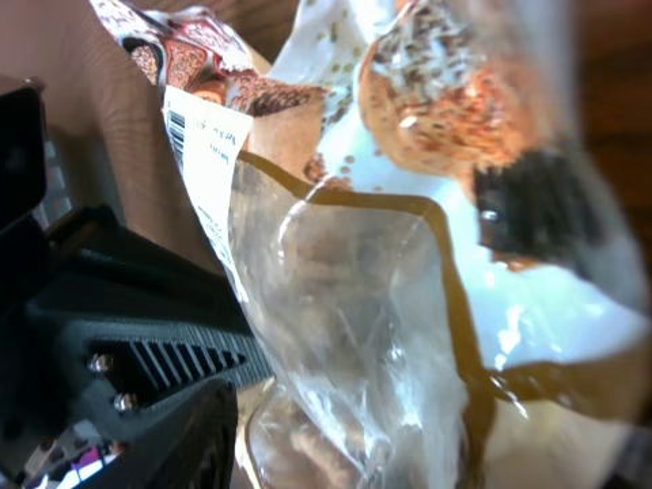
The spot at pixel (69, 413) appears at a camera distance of 15.5 cm.
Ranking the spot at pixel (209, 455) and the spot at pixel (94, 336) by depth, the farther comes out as the spot at pixel (94, 336).
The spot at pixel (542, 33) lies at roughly 6.2 cm from the camera.
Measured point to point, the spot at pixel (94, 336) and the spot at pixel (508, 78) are 13.4 cm apart.
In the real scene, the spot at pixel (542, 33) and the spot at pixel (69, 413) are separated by 17.4 cm, point to point.
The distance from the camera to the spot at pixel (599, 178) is 5.9 cm.
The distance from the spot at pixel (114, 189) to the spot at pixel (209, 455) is 38.6 cm.
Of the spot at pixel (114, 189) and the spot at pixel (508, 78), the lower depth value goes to the spot at pixel (508, 78).
